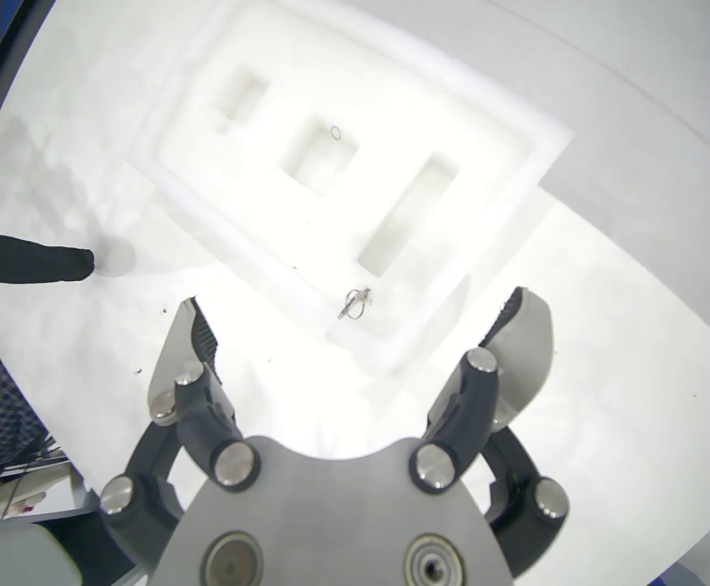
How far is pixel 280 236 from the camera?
216 mm

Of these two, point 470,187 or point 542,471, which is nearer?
point 470,187

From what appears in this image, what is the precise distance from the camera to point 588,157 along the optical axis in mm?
197

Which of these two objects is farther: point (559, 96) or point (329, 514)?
point (559, 96)

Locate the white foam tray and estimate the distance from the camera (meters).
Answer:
(499,183), 0.174 meters

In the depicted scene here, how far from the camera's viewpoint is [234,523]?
49mm

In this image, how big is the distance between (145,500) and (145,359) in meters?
0.288

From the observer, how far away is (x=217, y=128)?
0.225 metres

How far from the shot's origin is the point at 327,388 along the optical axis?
0.815 ft

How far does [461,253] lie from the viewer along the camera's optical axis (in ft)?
0.608

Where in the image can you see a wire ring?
(355, 301)

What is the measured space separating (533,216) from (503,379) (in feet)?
0.577

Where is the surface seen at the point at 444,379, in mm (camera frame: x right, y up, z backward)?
(86, -82, -224)

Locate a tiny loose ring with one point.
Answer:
[334,132]

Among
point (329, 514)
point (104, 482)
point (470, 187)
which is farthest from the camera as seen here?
point (104, 482)

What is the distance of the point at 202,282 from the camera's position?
0.897 ft

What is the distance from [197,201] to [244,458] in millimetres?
228

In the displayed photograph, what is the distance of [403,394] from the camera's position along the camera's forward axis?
23.3 cm

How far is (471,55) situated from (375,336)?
0.852 feet

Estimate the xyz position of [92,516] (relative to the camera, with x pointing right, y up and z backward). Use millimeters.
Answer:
(-592, -551, -561)
